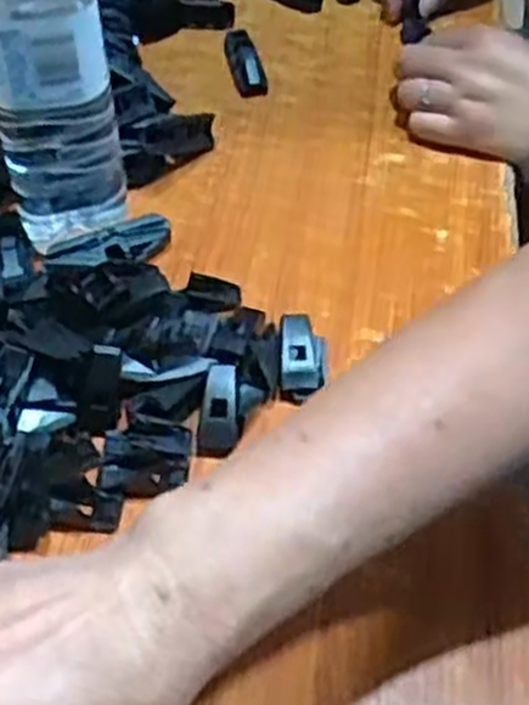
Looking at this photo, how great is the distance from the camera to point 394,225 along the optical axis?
22.26 inches

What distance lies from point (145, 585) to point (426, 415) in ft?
0.35

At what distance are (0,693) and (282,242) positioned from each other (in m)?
0.32

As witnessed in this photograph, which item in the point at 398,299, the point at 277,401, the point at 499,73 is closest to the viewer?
the point at 277,401

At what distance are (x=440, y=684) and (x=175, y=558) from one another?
0.13 meters

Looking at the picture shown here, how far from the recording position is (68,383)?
1.493 feet

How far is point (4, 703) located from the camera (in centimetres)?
29.3

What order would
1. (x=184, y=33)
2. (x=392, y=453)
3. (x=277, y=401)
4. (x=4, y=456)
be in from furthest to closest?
(x=184, y=33) > (x=277, y=401) > (x=4, y=456) > (x=392, y=453)

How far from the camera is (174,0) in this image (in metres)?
0.71

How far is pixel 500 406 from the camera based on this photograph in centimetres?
32.6

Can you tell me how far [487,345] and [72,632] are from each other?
0.17 m

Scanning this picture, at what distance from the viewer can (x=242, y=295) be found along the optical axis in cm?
52.3

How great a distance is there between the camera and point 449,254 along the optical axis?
1.787ft

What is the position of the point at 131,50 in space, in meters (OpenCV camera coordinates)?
(-0.093, -0.211, 0.657)

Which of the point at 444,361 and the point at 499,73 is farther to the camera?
the point at 499,73

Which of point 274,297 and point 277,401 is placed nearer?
point 277,401

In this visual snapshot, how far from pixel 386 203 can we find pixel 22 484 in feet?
0.91

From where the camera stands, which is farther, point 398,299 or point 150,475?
point 398,299

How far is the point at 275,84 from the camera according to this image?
67.0 centimetres

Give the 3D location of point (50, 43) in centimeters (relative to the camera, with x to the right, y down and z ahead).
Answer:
(-10.4, -15.0, 45.3)

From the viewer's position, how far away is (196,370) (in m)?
0.47

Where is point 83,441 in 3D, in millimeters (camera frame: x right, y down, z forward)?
(-85, 42, 453)

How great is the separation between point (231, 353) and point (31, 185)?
153 mm
